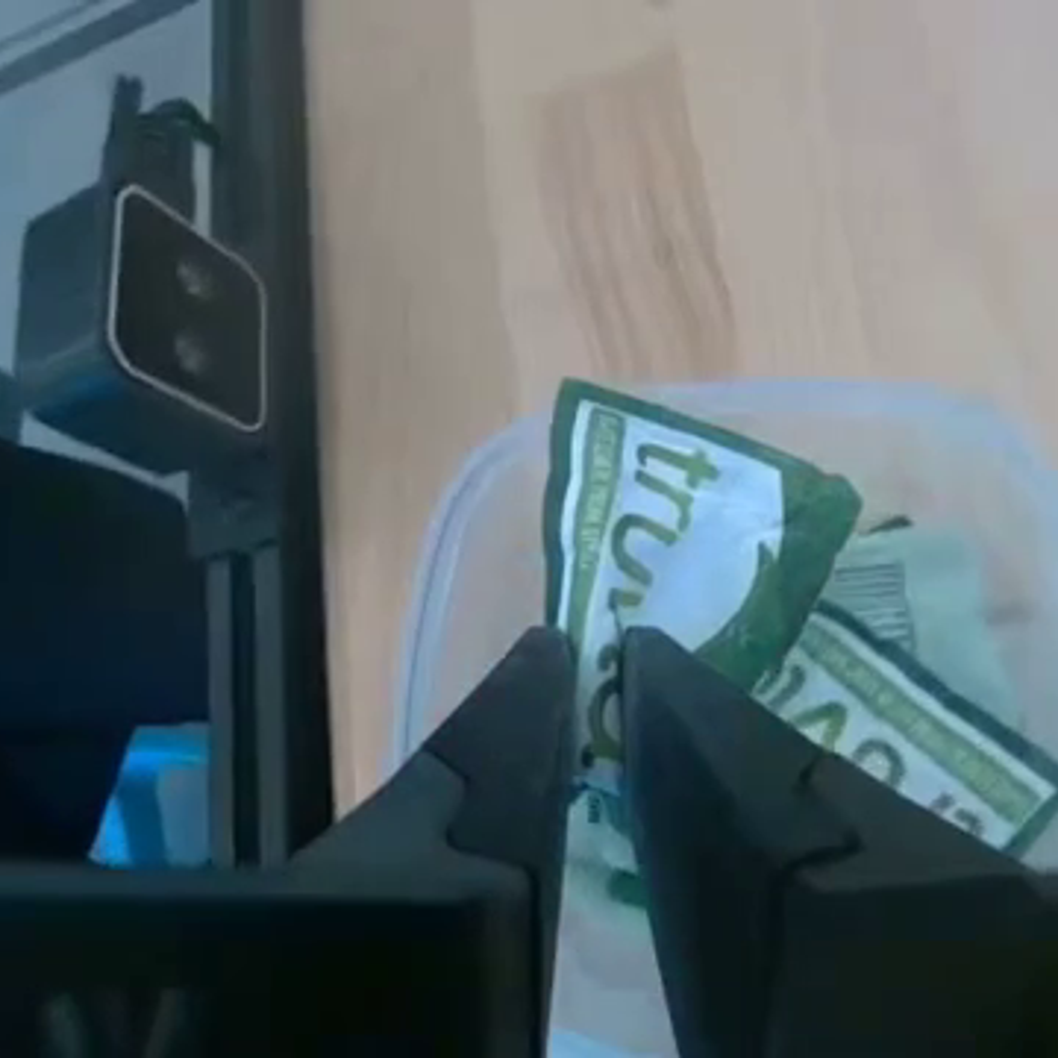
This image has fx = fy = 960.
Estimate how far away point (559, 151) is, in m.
0.213
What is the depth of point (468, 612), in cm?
18.9
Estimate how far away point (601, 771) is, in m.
0.110
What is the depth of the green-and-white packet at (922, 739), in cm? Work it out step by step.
Real span ≈ 3.7 cm
Edges: (794, 653), (1048, 823)
Span in the image = √((1048 - 794)² + (823 - 653)²) = 306 px
Distance = focal length × real span / span in the image = 960 × 3.7 / 306 = 11.6 cm
